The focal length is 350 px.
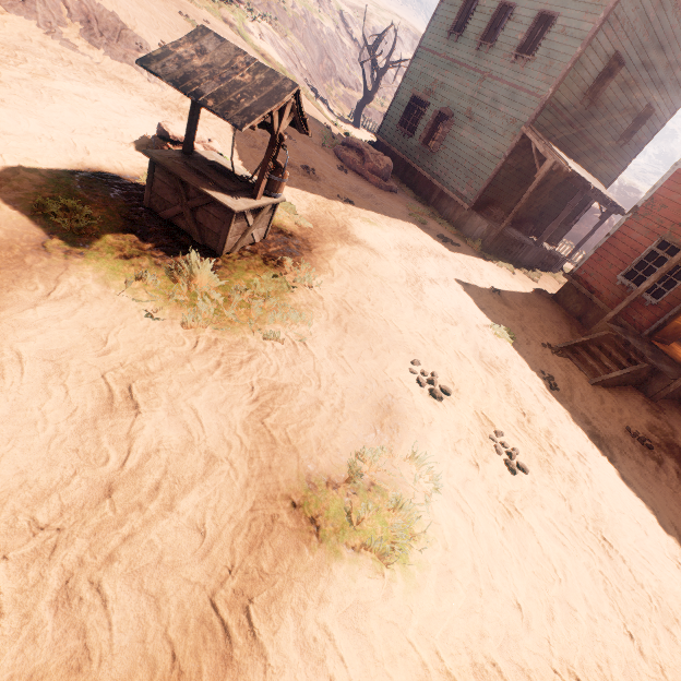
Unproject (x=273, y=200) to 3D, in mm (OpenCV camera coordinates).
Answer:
(-1045, -2196, 5454)

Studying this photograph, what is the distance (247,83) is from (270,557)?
4.97 metres

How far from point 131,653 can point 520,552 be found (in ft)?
11.3

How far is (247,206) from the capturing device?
484 centimetres

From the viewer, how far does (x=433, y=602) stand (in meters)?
2.75

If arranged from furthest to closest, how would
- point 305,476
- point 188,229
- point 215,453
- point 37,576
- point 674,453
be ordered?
point 674,453 → point 188,229 → point 305,476 → point 215,453 → point 37,576

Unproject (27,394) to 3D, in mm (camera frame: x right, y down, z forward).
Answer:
(-2339, 403, 2635)

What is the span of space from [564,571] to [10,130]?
9.12 metres

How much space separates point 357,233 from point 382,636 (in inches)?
308

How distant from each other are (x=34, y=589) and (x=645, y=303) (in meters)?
13.9

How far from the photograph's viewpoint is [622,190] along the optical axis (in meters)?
59.9

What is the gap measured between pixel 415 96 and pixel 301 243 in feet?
47.7

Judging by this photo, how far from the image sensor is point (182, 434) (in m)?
2.94

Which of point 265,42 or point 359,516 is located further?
point 265,42

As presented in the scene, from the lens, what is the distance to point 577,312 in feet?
39.5

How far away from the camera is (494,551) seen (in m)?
3.42

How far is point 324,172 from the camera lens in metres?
11.7

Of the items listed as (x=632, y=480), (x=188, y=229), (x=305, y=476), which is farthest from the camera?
(x=632, y=480)

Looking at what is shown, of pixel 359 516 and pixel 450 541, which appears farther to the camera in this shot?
pixel 450 541

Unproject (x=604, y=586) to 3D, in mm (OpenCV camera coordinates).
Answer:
(2830, 2638, 3744)

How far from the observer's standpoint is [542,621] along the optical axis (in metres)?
3.10

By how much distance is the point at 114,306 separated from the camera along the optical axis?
363cm

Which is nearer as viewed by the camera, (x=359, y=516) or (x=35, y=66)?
(x=359, y=516)
